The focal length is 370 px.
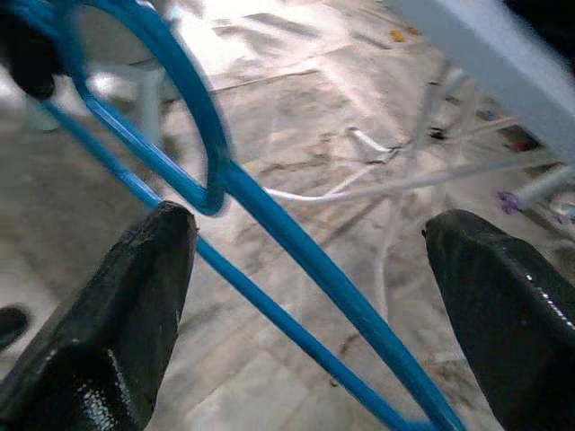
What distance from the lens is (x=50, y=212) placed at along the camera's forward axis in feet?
2.767

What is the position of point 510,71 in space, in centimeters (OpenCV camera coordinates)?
(23.5, -14.8, 37.8)

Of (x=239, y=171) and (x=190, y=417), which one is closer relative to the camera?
(x=239, y=171)

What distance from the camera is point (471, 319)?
0.079 meters

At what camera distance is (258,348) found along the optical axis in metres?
0.856

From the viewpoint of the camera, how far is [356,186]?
122.8 centimetres

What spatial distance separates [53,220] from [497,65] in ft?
2.959

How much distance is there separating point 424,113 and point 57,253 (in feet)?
2.780

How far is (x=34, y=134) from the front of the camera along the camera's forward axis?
0.910 m

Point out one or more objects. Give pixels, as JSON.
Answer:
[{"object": "blue bar", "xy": [270, 225]}]

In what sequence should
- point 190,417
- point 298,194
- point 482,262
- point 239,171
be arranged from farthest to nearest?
point 298,194 → point 190,417 → point 239,171 → point 482,262

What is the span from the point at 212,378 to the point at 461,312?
0.810 meters

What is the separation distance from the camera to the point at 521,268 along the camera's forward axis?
0.067 meters

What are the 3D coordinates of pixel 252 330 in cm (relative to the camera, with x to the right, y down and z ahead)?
(-7.9, 28.2, 87.1)

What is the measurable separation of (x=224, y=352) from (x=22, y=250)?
498mm

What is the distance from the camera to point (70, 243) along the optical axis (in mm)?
830

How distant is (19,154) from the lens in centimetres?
87.4

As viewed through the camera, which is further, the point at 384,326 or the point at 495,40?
the point at 495,40
